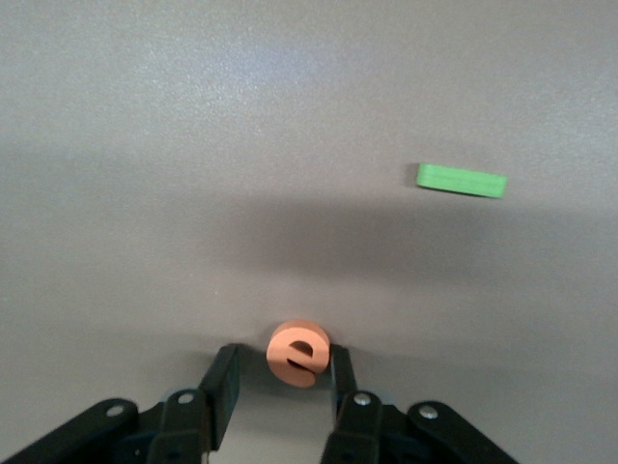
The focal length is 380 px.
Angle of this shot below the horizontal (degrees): 79
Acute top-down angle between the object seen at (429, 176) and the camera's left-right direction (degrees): 8
